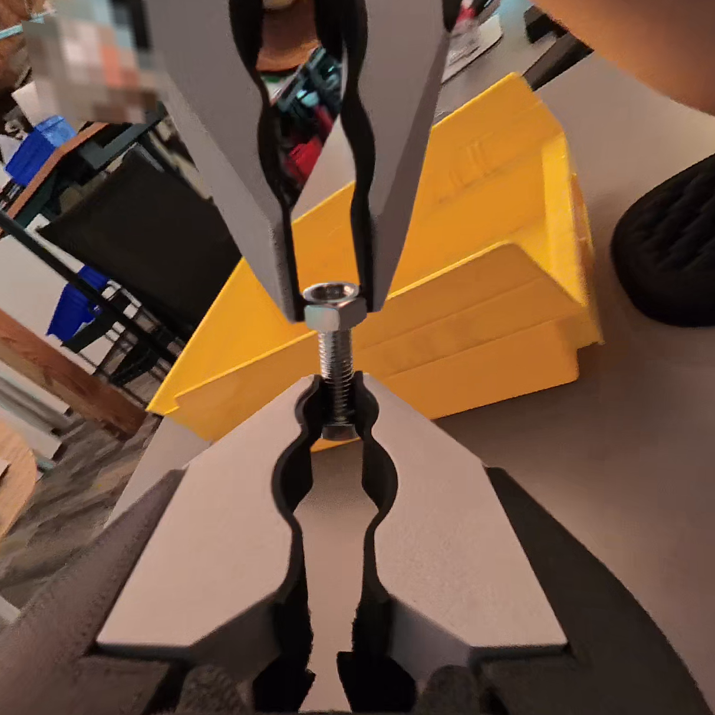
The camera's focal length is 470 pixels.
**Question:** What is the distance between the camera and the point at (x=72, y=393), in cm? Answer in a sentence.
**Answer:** In this image, the depth of the point at (x=72, y=393) is roughly 275.0 cm.

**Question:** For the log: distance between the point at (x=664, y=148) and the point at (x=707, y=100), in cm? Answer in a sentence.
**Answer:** The point at (x=707, y=100) lies at a distance from the point at (x=664, y=148) of about 15.4 cm.

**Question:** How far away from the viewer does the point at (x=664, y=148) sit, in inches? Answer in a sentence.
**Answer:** Relative to the camera, the point at (x=664, y=148) sits at a depth of 14.6 in.

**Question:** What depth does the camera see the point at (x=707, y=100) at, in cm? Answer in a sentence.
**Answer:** The point at (x=707, y=100) lies at roughly 23.5 cm from the camera.

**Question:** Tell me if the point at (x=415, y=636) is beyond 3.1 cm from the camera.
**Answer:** Yep

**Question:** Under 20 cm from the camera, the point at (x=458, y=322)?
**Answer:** Nope

